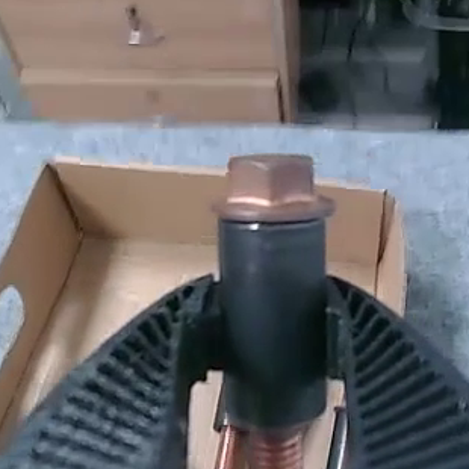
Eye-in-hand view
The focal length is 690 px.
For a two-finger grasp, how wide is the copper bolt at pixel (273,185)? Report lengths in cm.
1.6 cm
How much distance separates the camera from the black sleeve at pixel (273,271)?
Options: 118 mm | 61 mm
118 mm
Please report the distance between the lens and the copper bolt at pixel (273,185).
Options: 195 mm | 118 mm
118 mm
